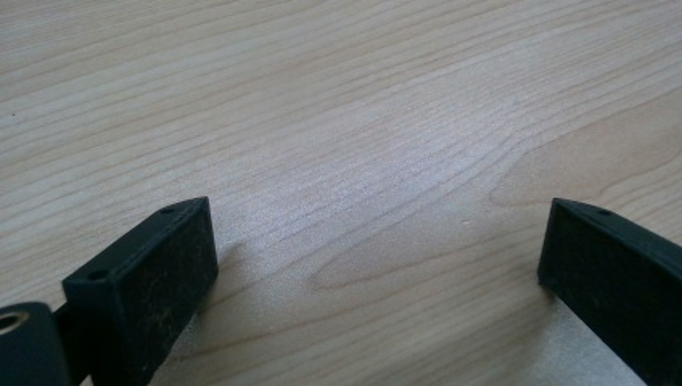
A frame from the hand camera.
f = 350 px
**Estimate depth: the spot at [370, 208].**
14.0cm or so.

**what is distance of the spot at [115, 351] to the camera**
6.3cm or so.

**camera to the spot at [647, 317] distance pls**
6.8cm or so.

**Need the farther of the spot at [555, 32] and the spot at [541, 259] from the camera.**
The spot at [555, 32] is further away.

